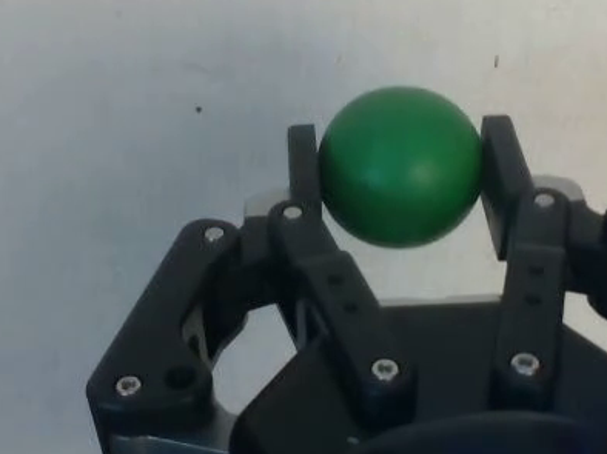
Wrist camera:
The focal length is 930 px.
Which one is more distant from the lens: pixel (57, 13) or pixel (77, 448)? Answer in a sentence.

Pixel (77, 448), it's more distant.

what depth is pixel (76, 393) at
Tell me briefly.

457 millimeters from the camera.

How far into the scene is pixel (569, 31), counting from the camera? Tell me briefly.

Depth: 344 millimeters.

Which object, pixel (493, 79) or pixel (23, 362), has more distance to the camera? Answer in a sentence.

Pixel (23, 362) sits farther back.

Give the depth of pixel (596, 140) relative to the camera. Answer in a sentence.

It's 367 millimeters away.

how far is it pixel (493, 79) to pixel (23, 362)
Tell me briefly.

Straight line: 255 millimeters.

